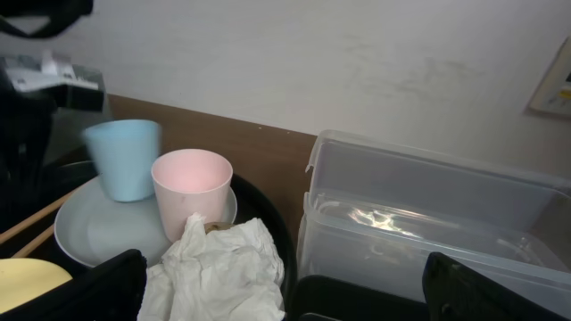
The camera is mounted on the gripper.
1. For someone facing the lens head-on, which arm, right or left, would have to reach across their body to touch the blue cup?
Left.
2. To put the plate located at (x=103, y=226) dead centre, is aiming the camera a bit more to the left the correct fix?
Yes.
